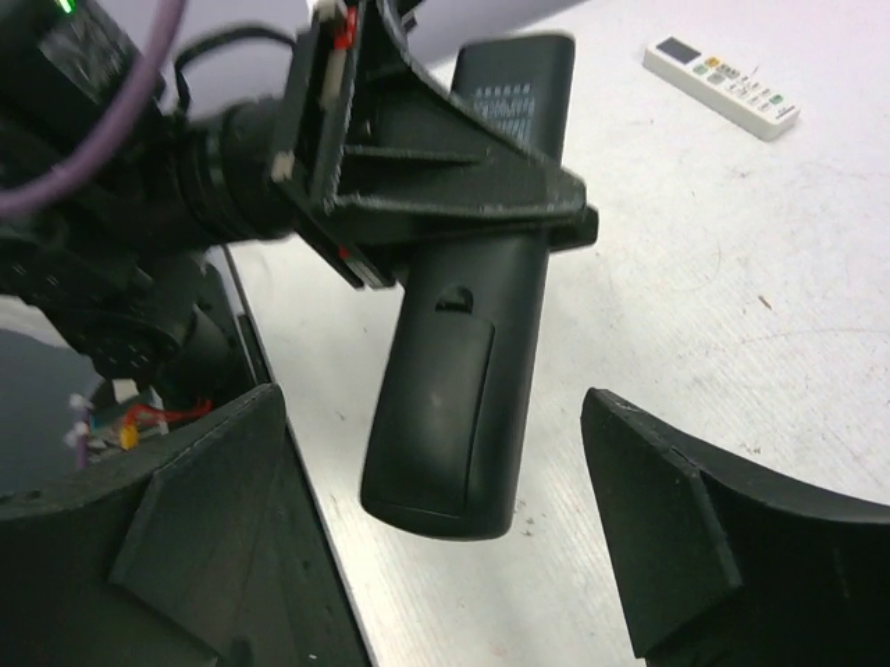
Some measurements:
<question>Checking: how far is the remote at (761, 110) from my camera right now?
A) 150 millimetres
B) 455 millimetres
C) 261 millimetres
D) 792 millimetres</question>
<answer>B)</answer>
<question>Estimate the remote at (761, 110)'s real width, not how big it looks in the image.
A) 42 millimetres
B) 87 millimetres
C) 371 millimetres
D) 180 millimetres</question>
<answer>A)</answer>
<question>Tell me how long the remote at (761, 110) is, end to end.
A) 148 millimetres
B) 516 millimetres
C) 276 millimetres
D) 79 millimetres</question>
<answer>A)</answer>
